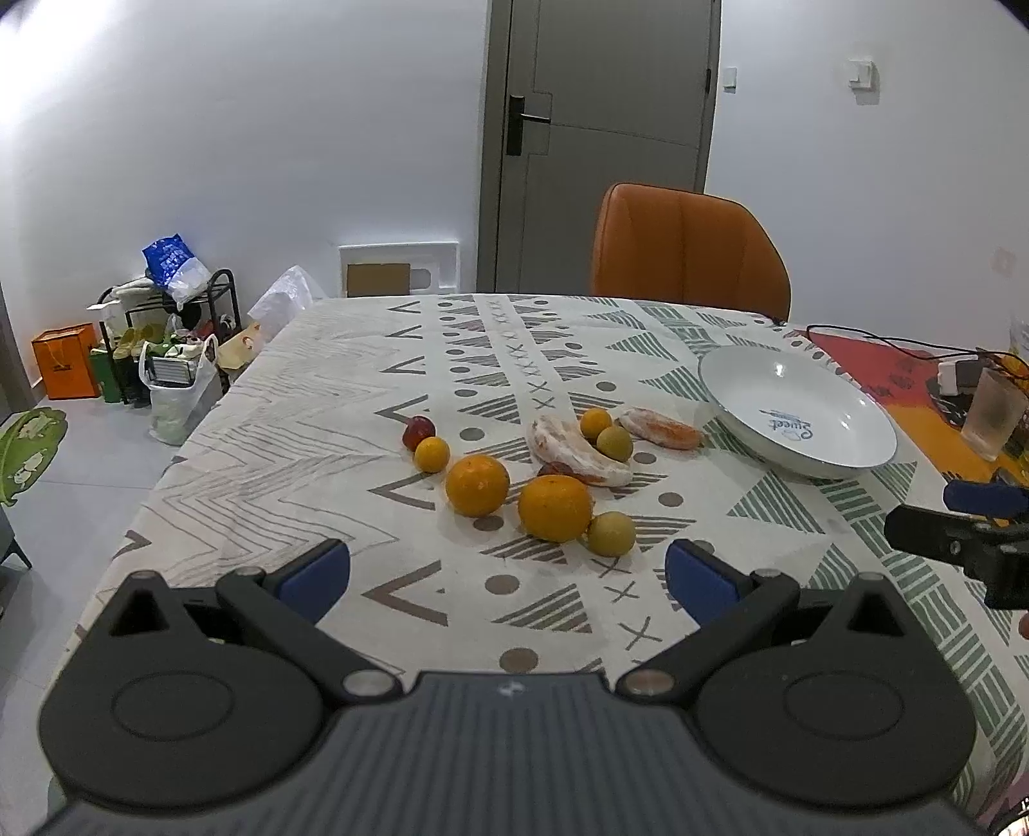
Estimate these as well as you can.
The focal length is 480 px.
**Which image direction, left or right, takes a centred tool toward the rack at column 223, row 283?**
left

**Suppose you trimmed away the left half of the picture. Would most of the white plate at column 788, row 408 remain?**
yes

